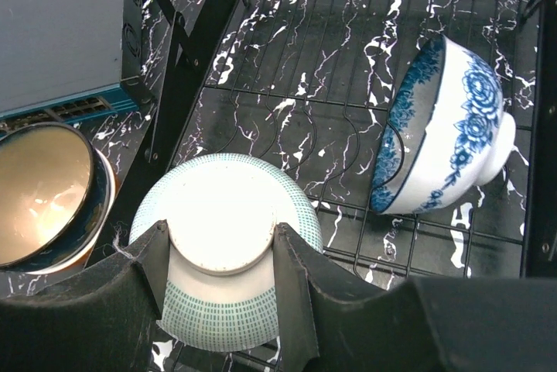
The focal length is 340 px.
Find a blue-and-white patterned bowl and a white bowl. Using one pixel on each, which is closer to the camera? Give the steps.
Blue-and-white patterned bowl: pixel (445, 124), depth ≈ 16.8 cm
White bowl: pixel (226, 225), depth ≈ 14.4 cm
Compare the depths: 14.4 < 16.8
Answer: white bowl
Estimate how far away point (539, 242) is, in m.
0.205
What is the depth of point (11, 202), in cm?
28.4
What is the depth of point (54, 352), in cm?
5.5
